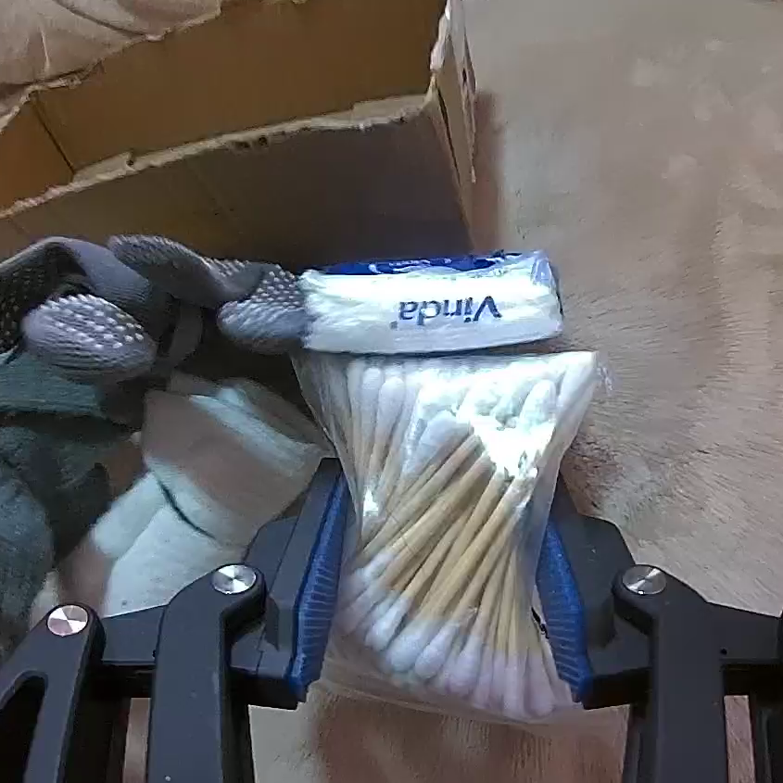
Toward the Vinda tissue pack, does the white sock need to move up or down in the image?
Up.

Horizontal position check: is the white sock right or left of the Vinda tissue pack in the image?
Left.

